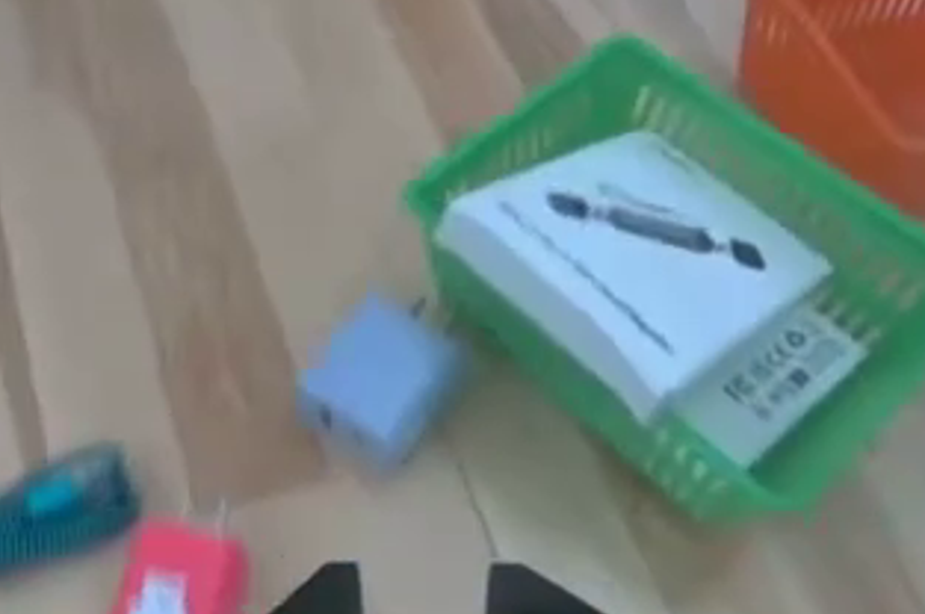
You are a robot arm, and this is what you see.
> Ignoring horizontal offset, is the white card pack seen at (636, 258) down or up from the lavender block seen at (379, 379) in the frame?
up
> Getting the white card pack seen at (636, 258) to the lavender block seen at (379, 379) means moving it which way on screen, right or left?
left
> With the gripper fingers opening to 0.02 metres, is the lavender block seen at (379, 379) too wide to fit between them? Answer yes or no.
yes
